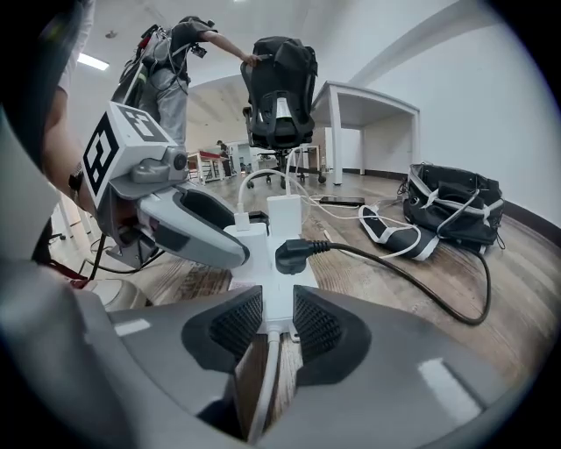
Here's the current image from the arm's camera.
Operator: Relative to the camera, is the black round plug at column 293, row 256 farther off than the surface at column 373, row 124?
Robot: nope
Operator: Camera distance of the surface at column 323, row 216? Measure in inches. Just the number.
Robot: 14.5
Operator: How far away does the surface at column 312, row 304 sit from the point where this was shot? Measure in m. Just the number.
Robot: 0.082
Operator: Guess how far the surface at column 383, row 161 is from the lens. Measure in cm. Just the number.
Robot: 137.1
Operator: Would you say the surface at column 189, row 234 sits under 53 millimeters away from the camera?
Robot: nope
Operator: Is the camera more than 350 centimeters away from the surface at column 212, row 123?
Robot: yep
